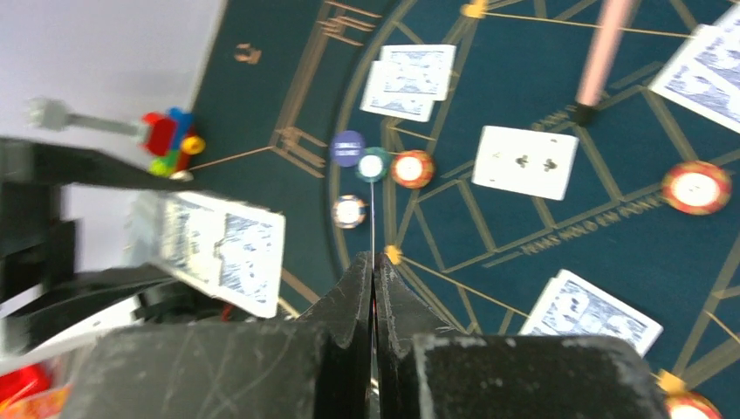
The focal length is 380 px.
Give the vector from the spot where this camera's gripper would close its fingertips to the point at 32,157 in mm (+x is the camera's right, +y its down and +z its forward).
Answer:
(-178, -56, 47)

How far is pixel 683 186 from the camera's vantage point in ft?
1.035

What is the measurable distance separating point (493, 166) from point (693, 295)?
0.684ft

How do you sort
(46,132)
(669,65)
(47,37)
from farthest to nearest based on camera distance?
(46,132), (47,37), (669,65)

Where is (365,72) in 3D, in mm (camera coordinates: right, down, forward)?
(-15, -182, 485)

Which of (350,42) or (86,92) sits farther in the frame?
(86,92)

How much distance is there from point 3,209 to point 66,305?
63 millimetres

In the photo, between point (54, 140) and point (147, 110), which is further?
point (147, 110)

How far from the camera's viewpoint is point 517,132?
15.51 inches

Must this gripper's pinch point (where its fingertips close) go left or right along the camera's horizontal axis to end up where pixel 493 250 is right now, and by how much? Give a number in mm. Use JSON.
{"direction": "right", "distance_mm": 127}

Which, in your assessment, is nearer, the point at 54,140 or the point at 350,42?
the point at 350,42

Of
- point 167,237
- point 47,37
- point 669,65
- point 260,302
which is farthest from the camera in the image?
point 47,37

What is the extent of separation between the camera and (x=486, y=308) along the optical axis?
40.9cm

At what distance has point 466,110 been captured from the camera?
1.381 ft

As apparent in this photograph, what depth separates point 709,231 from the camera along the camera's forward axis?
1.042 feet

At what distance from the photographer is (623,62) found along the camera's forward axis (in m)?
0.348

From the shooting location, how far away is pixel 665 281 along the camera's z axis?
0.332 metres

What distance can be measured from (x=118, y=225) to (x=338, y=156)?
0.534m

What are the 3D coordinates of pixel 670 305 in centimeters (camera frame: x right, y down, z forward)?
(25.9, 8.0, 33.0)

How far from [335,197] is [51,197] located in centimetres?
31.8

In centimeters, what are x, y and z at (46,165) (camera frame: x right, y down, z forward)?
(-17.8, -2.7, 20.2)

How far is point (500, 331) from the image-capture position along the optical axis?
1.314 feet

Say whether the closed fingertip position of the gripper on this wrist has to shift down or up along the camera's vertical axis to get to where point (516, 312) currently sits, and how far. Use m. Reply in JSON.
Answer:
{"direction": "down", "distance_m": 0.075}

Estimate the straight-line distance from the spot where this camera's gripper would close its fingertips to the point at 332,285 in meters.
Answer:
0.373

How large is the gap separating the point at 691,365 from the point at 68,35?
32.80 inches

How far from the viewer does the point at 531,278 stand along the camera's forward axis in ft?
1.267

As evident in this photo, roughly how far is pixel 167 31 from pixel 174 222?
506 millimetres
